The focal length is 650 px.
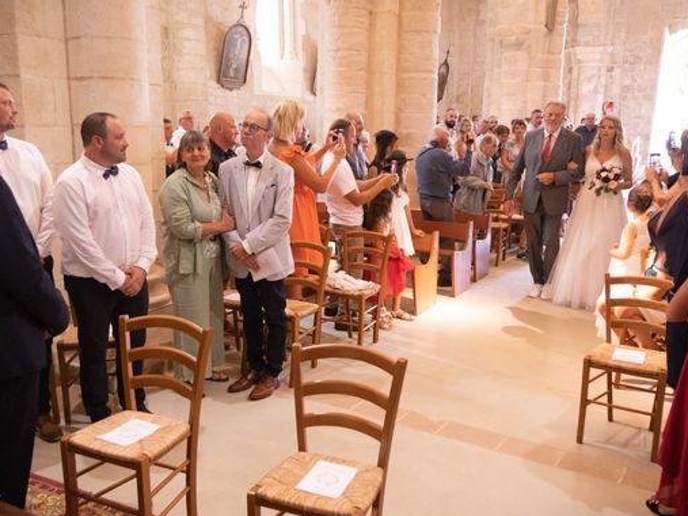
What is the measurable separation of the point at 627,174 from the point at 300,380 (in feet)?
16.6

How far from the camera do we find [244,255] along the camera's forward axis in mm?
4230

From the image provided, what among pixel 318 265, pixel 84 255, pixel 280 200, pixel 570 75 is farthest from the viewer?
pixel 570 75

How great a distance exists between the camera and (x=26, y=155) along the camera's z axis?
3512 millimetres

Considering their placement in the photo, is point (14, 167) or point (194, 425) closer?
point (194, 425)

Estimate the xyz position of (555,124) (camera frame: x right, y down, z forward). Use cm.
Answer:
(222, -140, 683)

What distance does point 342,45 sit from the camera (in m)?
8.56

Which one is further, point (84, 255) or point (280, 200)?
point (280, 200)

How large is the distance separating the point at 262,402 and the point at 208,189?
1472mm

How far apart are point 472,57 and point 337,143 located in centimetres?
1406

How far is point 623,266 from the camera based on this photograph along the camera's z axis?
18.4ft

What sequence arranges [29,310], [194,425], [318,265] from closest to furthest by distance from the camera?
[29,310] < [194,425] < [318,265]

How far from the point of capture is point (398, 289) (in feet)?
20.5

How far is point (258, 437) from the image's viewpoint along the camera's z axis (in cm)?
380

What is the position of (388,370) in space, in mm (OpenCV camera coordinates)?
(172, 429, 2470)

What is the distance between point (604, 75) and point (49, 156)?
53.0 ft

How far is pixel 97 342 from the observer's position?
3595mm

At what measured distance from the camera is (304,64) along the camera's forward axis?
15641 millimetres

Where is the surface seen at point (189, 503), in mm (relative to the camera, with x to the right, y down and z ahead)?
(-708, 1122, 2925)

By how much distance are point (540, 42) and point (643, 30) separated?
4822 mm

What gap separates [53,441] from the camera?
3719 mm

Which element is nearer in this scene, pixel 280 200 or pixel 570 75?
pixel 280 200

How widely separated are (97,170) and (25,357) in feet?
5.00
